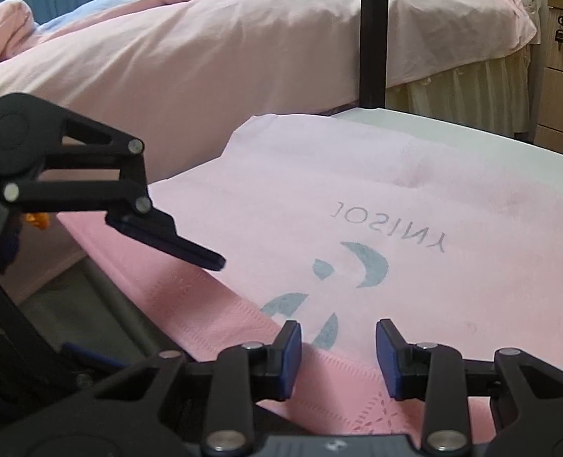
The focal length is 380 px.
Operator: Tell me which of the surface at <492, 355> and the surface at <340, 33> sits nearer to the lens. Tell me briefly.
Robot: That would be the surface at <492, 355>.
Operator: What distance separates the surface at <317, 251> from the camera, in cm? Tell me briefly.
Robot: Around 23.4 cm.
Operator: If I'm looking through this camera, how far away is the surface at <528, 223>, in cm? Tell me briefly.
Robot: The depth is 23.9 cm.
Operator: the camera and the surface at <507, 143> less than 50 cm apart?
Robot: Yes
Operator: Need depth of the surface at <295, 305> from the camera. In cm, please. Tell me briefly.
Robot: Looks like 19.2 cm.
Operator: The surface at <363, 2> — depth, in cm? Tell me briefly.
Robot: It's roughly 44.6 cm from the lens.
